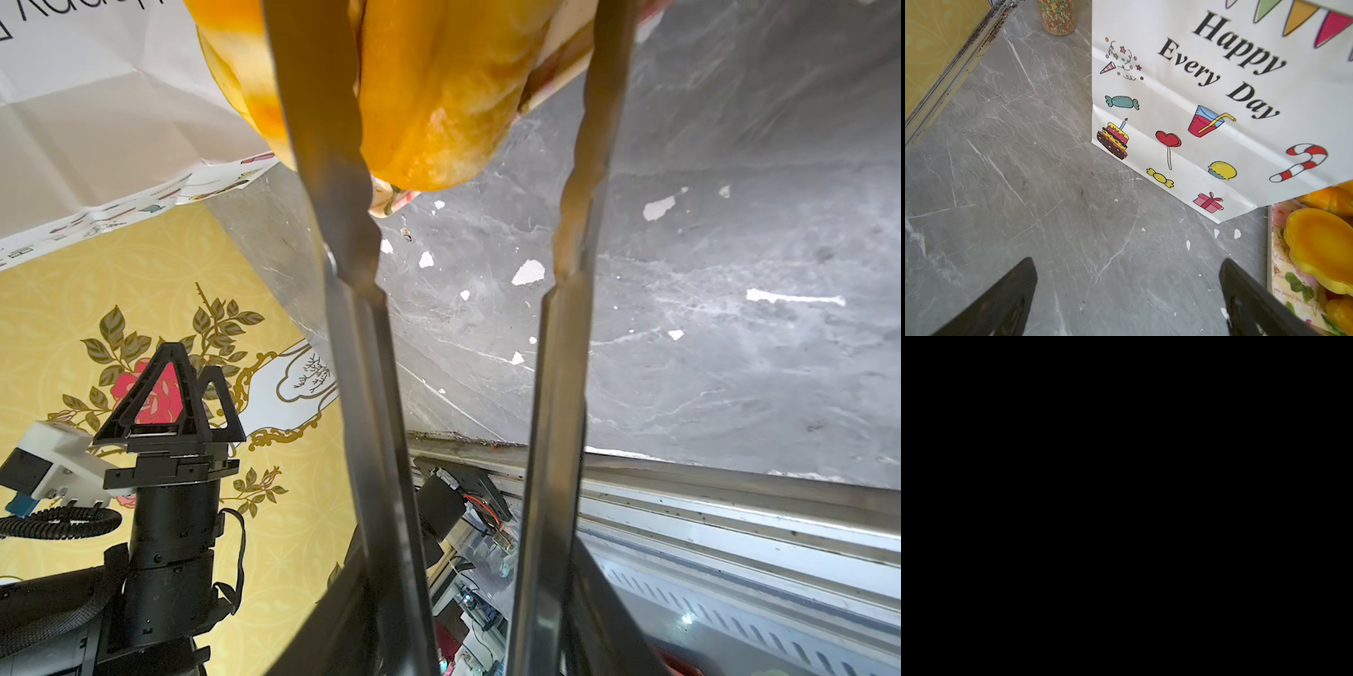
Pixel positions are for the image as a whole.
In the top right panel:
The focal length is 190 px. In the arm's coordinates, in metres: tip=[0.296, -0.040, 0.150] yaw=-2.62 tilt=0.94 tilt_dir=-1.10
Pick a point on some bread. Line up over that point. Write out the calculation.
Bread: pixel (1333, 253)
Spot straight below the gripper: (1116, 267)
Gap right in the picture: about 0.246 m
Gap up in the picture: about 0.012 m
Picture right, in the arm's axes = (cos(yaw), sin(yaw)) = (cos(-2.62), sin(-2.62)) = (-0.867, -0.498)
Picture up, in the arm's axes = (-sin(yaw), cos(yaw)) = (0.498, -0.867)
Move = gap right * picture right + gap up * picture up = 0.246 * (-0.867, -0.498) + 0.012 * (0.498, -0.867) = (-0.207, -0.133) m
Goal = tip + move = (0.296, -0.040) + (-0.207, -0.133) = (0.089, -0.173) m
Length of the move = sqrt((-0.207)^2 + (-0.133)^2) = 0.246 m
Lined up before the move (within 0.02 m)? 0.246 >= 0.02, so no
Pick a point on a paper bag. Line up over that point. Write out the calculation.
Paper bag: pixel (1174, 87)
Spot straight below the gripper: (1116, 267)
Gap right in the picture: about 0.039 m
Gap up in the picture: about 0.117 m
Picture right, in the arm's axes = (cos(yaw), sin(yaw)) = (cos(-2.62), sin(-2.62)) = (-0.867, -0.498)
Picture up, in the arm's axes = (-sin(yaw), cos(yaw)) = (0.498, -0.867)
Move = gap right * picture right + gap up * picture up = 0.039 * (-0.867, -0.498) + 0.117 * (0.498, -0.867) = (0.024, -0.121) m
Goal = tip + move = (0.296, -0.040) + (0.024, -0.121) = (0.320, -0.161) m
Length of the move = sqrt(0.024^2 + (-0.121)^2) = 0.123 m
Lined up before the move (within 0.02 m)? 0.123 >= 0.02, so no
